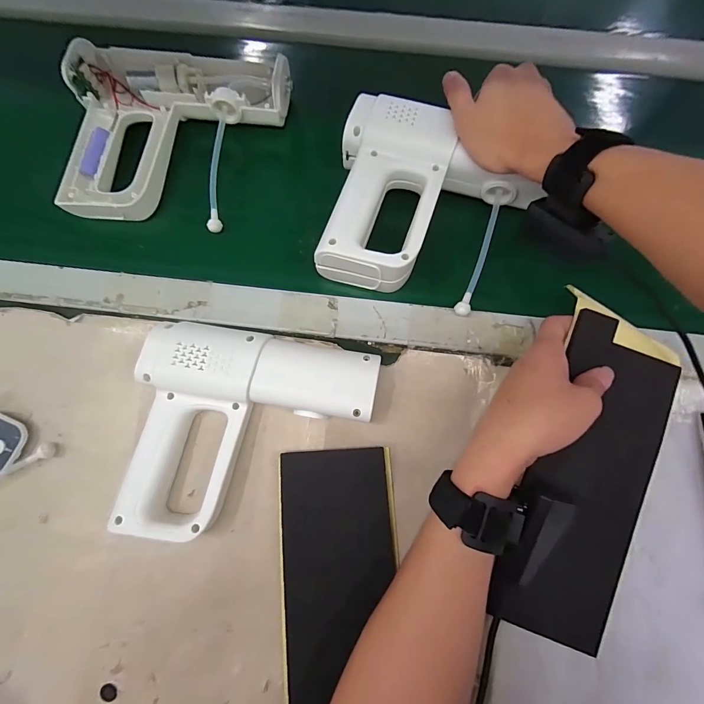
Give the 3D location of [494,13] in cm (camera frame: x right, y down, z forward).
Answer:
(35.8, -84.8, 91.4)

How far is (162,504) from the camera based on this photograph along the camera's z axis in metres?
0.30

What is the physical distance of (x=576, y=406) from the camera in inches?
10.16

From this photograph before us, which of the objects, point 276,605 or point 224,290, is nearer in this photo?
point 276,605

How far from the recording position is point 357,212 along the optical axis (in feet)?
1.04

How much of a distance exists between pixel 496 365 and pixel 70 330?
1.315ft

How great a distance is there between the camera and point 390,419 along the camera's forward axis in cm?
32.5

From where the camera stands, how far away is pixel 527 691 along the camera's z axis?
0.943ft

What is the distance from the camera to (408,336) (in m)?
0.35

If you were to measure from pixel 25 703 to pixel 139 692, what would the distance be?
8.8 cm

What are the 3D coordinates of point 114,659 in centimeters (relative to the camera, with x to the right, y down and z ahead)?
(-19.0, 24.7, 29.3)

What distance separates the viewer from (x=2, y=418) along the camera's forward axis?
0.33 metres

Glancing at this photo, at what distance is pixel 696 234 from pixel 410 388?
0.710ft

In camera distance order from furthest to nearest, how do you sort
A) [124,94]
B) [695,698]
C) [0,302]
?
[124,94], [0,302], [695,698]

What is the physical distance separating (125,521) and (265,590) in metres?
0.13

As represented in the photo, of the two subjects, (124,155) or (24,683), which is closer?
(24,683)

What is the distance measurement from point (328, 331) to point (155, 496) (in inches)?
7.96

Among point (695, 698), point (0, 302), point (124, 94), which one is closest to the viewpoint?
point (695, 698)

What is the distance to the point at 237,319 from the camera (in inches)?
13.81

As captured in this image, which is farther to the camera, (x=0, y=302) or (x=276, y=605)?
(x=0, y=302)

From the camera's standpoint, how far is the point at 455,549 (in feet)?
0.77

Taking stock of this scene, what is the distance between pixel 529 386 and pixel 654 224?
12.7 cm

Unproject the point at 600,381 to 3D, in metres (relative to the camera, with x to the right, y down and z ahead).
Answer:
(0.194, 0.023, 0.285)
